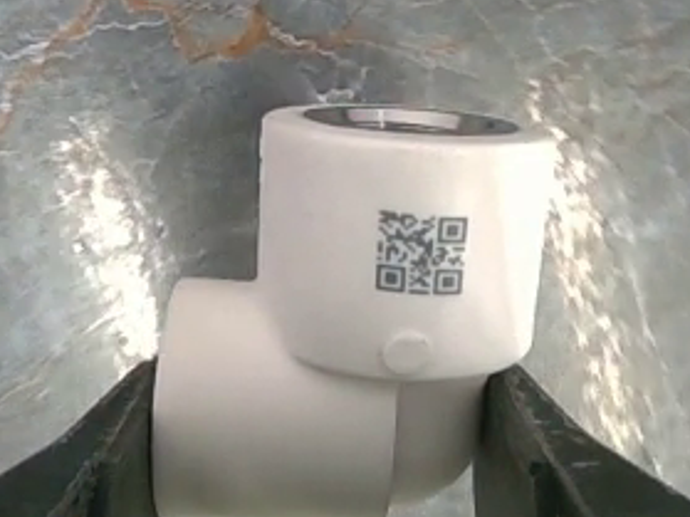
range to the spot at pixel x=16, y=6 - 0.17 m
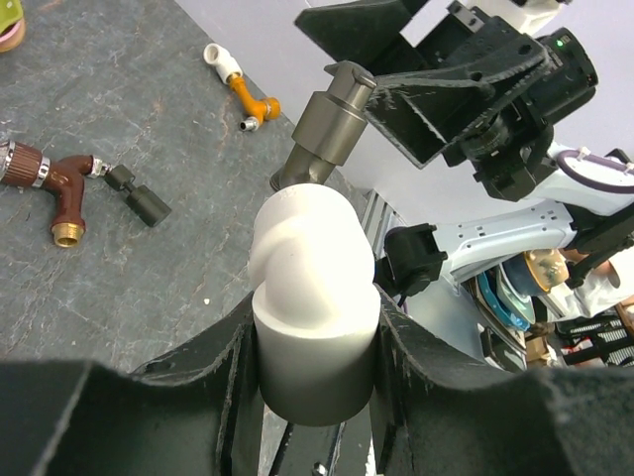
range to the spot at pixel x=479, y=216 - 0.87 m
